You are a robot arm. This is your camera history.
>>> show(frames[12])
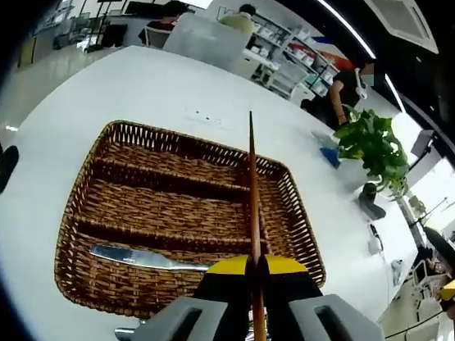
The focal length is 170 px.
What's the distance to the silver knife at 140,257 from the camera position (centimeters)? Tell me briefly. Estimated at 17 centimetres.
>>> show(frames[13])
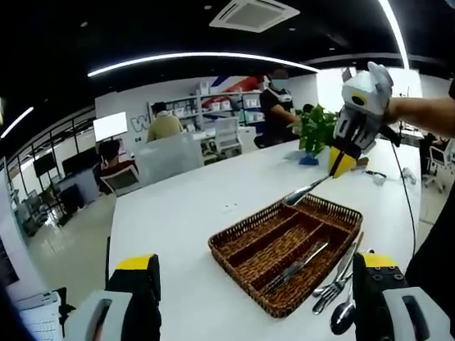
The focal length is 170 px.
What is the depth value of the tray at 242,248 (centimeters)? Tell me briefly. 37 centimetres.
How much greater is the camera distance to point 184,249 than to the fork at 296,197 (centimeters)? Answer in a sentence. Point 184,249 sits 22 centimetres further back.
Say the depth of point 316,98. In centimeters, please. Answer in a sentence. I'd say 502 centimetres.
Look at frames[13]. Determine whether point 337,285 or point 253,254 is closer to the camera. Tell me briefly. Point 337,285, it seems.
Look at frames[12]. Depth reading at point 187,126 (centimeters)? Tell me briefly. Roughly 38 centimetres.
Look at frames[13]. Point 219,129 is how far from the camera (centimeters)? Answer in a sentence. I'd estimate 285 centimetres.
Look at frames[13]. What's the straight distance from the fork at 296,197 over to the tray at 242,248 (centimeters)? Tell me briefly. 21 centimetres or so.
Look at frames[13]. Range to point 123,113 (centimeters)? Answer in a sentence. It's 252 centimetres away.
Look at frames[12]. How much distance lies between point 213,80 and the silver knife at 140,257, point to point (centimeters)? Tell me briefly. Looks like 70 centimetres.
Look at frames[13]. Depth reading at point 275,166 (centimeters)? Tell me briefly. About 96 centimetres from the camera.
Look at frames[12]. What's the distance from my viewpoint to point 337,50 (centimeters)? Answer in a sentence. The camera is 355 centimetres from point 337,50.
